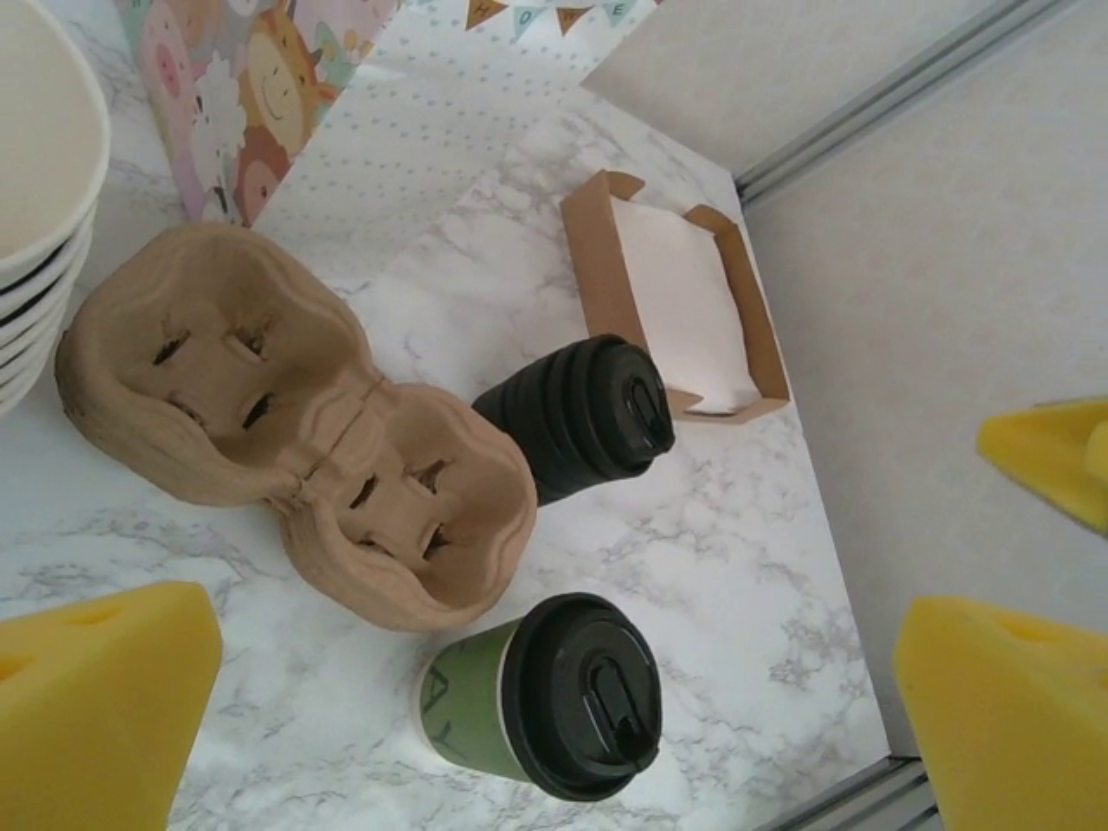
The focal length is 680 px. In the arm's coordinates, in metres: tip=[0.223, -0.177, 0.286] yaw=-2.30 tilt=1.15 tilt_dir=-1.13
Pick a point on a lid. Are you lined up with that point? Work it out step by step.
Lid: pixel (582, 688)
Going straight down, the gripper lands at: (123, 708)
Offset right in the image ≈ 0.149 m
Offset up in the image ≈ 0.013 m
Image right, in the arm's axes = (cos(yaw), sin(yaw)) = (cos(-2.30), sin(-2.30)) = (-0.666, -0.746)
Image up, in the arm's axes = (-sin(yaw), cos(yaw)) = (0.746, -0.666)
Move = offset right × image right + offset up × image up = 0.149 × (-0.666, -0.746) + 0.013 × (0.746, -0.666) = (-0.090, -0.120) m
Goal = tip + move = (0.223, -0.177) + (-0.090, -0.120) = (0.133, -0.297) m
Length of the move = √((-0.090)² + (-0.120)²) = 0.150 m
Lined up (within 0.02 m)? 0.150 ≥ 0.02, so no
